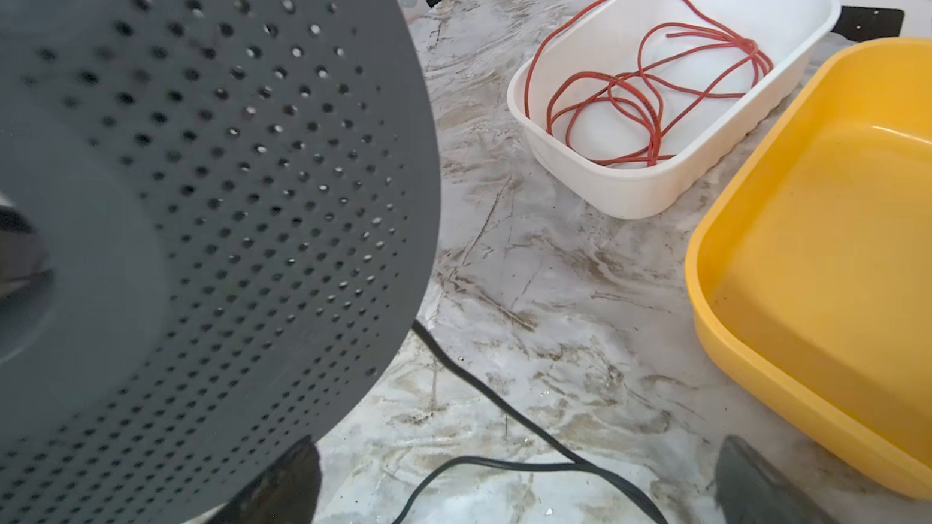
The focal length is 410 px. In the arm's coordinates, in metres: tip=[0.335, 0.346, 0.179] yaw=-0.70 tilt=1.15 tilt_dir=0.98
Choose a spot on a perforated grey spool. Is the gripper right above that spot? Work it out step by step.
Perforated grey spool: at (194, 116)
Spot straight below the gripper: (584, 522)
Gap right in the picture ≈ -0.040 m
Gap up in the picture ≈ 0.040 m
Picture right, in the arm's axes = (cos(yaw), sin(yaw)) = (cos(-0.70), sin(-0.70)) = (0.765, -0.644)
Picture up, in the arm's axes = (-sin(yaw), cos(yaw)) = (0.644, 0.765)
Move = gap right * picture right + gap up * picture up = -0.040 * (0.765, -0.644) + 0.040 * (0.644, 0.765) = (-0.005, 0.056) m
Goal = tip + move = (0.335, 0.346) + (-0.005, 0.056) = (0.330, 0.402) m
Length of the move = sqrt((-0.005)^2 + 0.056^2) = 0.056 m
Lined up (within 0.02 m)? 0.056 >= 0.02, so no
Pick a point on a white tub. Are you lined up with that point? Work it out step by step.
White tub: at (781, 9)
Spot straight below the gripper: (584, 522)
Gap right in the picture ≈ 0.205 m
Gap up in the picture ≈ 0.325 m
Picture right, in the arm's axes = (cos(yaw), sin(yaw)) = (cos(-0.70), sin(-0.70)) = (0.765, -0.644)
Picture up, in the arm's axes = (-sin(yaw), cos(yaw)) = (0.644, 0.765)
Move = gap right * picture right + gap up * picture up = 0.205 * (0.765, -0.644) + 0.325 * (0.644, 0.765) = (0.366, 0.117) m
Goal = tip + move = (0.335, 0.346) + (0.366, 0.117) = (0.701, 0.463) m
Length of the move = sqrt(0.366^2 + 0.117^2) = 0.384 m
Lined up (within 0.02 m)? 0.384 >= 0.02, so no
